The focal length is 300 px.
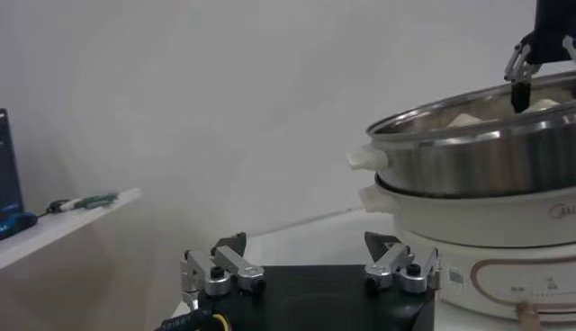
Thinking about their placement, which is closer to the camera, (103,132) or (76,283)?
(103,132)

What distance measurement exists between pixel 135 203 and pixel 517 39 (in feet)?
3.219

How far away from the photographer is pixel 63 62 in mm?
709

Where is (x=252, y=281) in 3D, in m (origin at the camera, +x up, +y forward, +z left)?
(-0.058, 0.154, 0.019)

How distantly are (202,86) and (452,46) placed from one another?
572mm

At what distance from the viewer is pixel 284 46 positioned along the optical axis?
0.671 meters

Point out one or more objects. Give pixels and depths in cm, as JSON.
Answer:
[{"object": "steamer", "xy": [504, 220], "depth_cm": 27.8}]

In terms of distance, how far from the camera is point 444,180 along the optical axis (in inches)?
11.73

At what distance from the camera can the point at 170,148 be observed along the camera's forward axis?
74.0 centimetres

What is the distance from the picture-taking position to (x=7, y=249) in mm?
379

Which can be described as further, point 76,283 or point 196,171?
point 76,283

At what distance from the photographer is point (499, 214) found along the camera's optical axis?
0.278 meters

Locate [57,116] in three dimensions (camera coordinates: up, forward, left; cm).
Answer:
(13.5, 73.9, 58.1)

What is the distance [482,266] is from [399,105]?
46.0 cm

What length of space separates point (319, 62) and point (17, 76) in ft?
2.423

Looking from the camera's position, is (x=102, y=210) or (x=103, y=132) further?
(x=103, y=132)

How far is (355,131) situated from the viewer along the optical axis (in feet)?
2.310

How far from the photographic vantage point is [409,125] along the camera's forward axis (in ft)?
1.602
